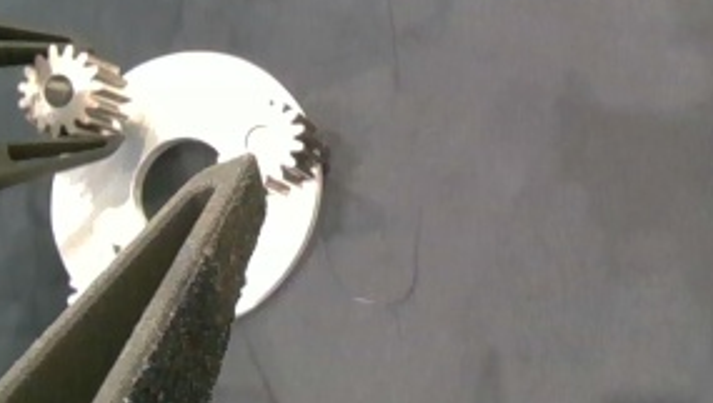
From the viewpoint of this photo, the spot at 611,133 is 36.3 cm away.
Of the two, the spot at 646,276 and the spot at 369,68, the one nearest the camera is the spot at 646,276.
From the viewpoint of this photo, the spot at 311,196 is 39.7 cm away.
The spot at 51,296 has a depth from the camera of 43.8 cm.
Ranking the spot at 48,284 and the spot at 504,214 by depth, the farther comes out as the spot at 48,284.
